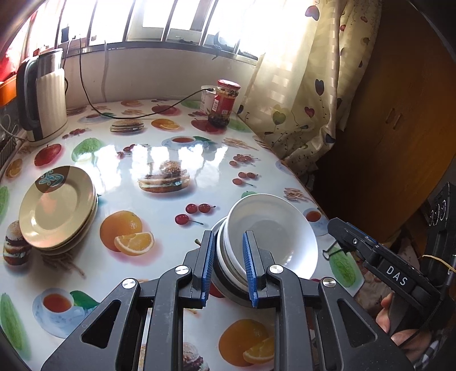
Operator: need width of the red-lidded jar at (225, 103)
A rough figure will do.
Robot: Somewhere near 57 mm.
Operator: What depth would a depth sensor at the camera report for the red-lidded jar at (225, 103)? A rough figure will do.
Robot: It's 443 mm away.
